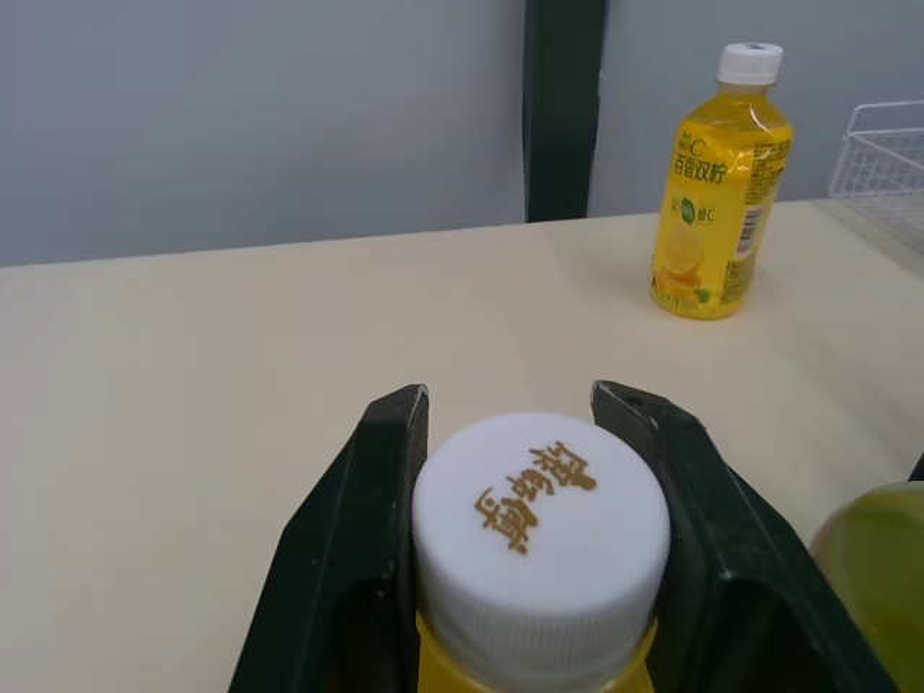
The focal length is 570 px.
Need to know how long the small yellow bottle is before moving on. [centimeters] 16.0cm.
From this photo, how wide is the small yellow bottle, in centimeters? 6.2cm.
depth of the white cap
[centimeters] 6.5cm.
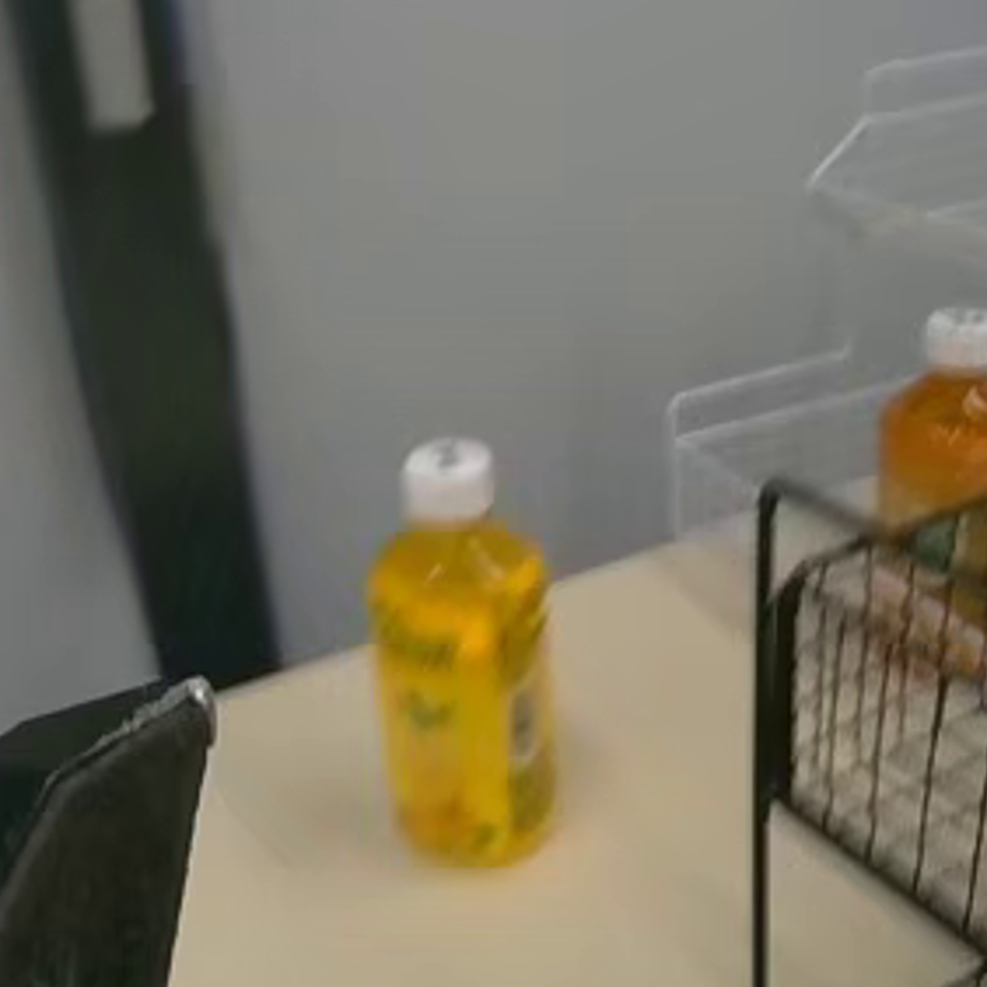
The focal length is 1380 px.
depth of the small yellow bottle
[centimeters] 47.3cm.
